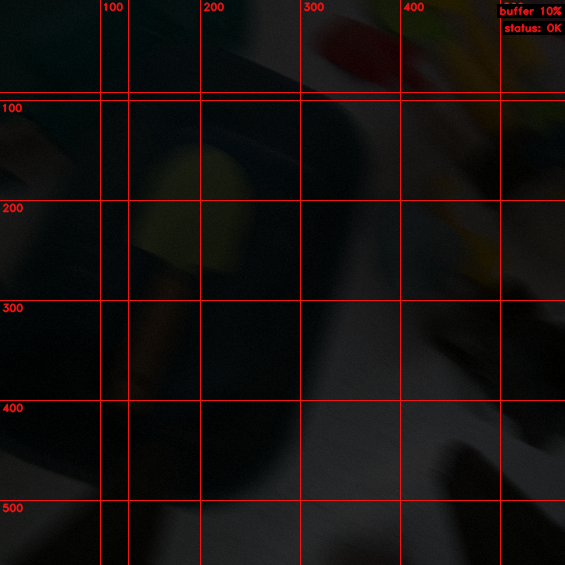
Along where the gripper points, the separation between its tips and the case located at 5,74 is 163 millimetres.
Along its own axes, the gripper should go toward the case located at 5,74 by 186 millimetres left and 107 millimetres up.
